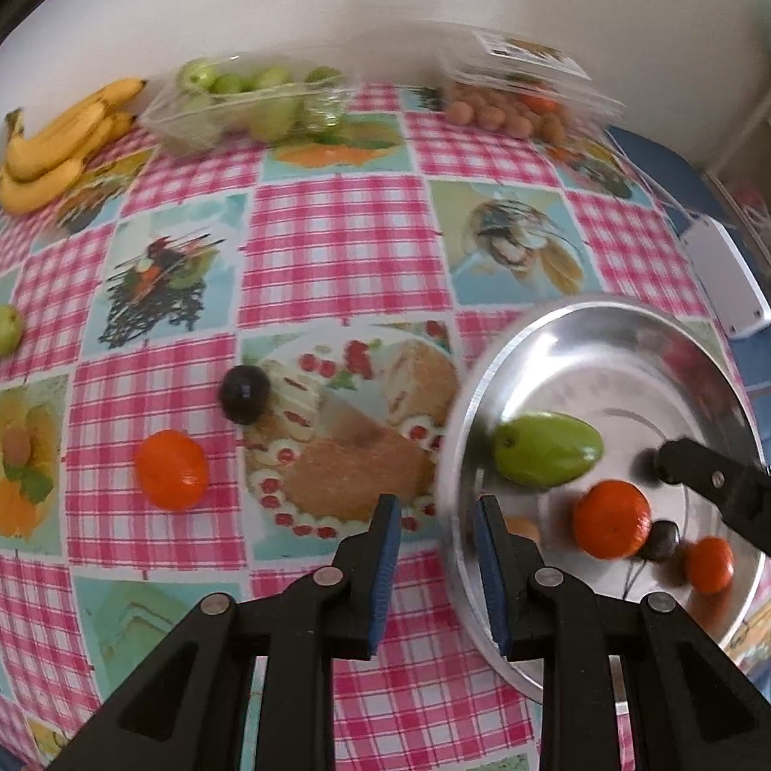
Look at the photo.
1. Perspective aside, which is smaller, the green mango or the dark plum?
[A] the green mango
[B] the dark plum
B
2. which direction does the dark plum need to be dragged to reach the round steel tray at 580,330, right or left?
[A] right
[B] left
A
3. Left or right: which way does the dark plum travel to reach the green mango in this shot?
[A] right
[B] left
A
